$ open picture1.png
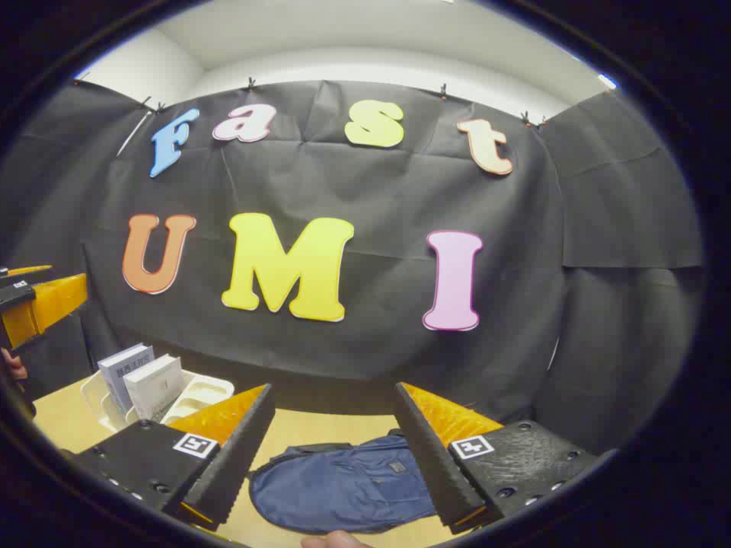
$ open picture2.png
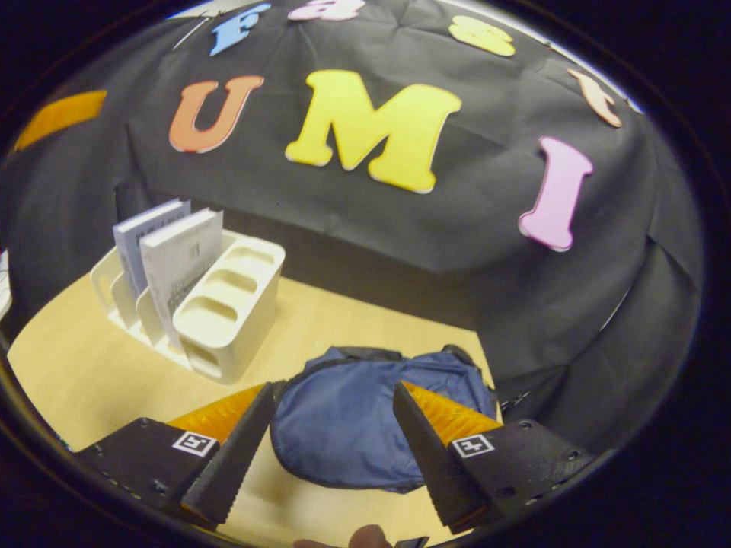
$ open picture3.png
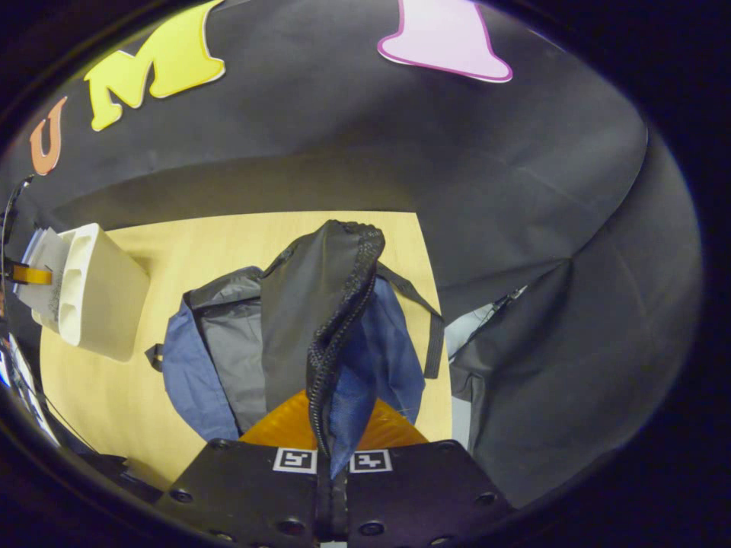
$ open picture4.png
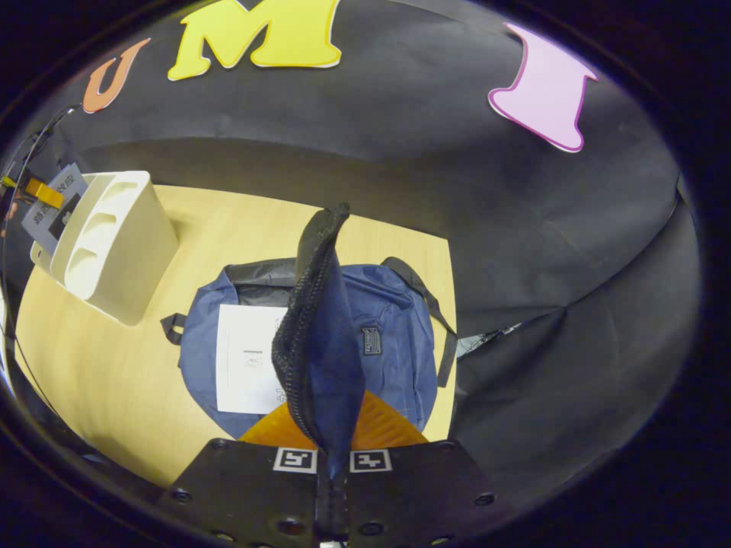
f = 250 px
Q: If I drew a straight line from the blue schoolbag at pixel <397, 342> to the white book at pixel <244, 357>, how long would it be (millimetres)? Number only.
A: 239
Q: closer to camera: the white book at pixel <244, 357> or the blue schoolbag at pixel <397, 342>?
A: white book
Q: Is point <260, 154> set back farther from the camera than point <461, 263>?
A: No
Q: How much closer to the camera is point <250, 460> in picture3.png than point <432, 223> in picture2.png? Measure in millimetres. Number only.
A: 507
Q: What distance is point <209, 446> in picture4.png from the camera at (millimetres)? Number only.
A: 54
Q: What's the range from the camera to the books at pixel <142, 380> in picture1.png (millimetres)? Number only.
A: 260
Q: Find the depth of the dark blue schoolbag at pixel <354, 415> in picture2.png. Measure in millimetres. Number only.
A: 349
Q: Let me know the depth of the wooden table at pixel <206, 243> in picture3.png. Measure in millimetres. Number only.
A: 475
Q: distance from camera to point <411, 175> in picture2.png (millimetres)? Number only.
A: 528
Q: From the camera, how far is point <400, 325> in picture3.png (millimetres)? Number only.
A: 374
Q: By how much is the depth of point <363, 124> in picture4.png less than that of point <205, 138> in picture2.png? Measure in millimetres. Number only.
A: 189
